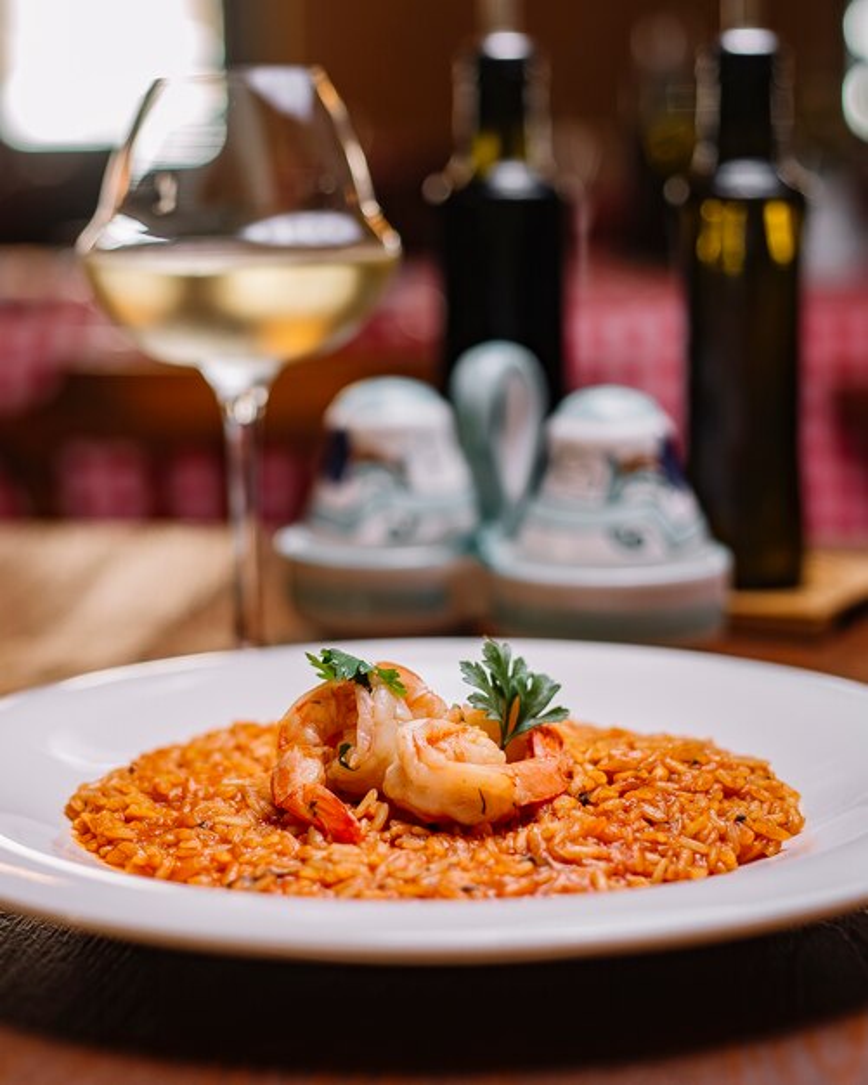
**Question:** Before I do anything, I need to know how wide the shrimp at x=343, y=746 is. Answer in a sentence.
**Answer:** To grasp the shrimp at x=343, y=746, the gripper must open about 0.03 metres.

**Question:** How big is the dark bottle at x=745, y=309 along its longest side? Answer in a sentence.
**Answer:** The span of the dark bottle at x=745, y=309 along its longest direction is 0.22 metres.

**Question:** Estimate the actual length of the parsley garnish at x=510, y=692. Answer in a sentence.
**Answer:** The actual length of the parsley garnish at x=510, y=692 is close to 0.03 metres.

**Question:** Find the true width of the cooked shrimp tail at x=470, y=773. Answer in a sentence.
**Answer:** A gripper closing on the cooked shrimp tail at x=470, y=773 needs an opening of about 0.03 metres.

